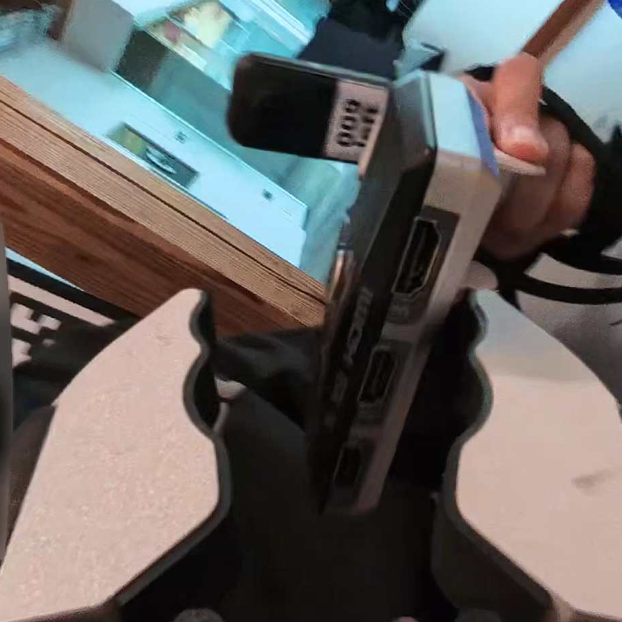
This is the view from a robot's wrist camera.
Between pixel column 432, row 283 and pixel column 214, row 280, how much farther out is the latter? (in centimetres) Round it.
80

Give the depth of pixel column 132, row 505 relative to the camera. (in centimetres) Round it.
7

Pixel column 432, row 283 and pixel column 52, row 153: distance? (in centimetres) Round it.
89

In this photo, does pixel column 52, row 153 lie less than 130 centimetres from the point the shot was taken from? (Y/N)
Y

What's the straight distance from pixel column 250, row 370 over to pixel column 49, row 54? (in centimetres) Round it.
551

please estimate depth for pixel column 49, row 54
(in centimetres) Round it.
496

